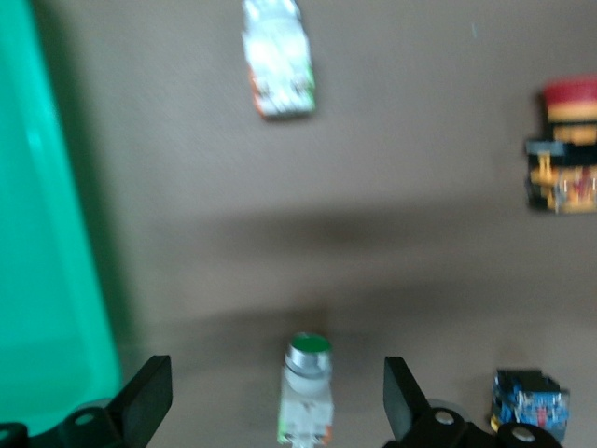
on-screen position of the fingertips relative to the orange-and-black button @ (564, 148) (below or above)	Below.
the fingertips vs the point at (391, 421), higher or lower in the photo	Higher.
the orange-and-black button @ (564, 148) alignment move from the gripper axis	Right by 6.3 inches / up by 4.1 inches.
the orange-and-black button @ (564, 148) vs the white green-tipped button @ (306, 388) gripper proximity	The white green-tipped button.
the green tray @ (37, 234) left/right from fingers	Left by 6.0 inches.
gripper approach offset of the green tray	2.4 inches.
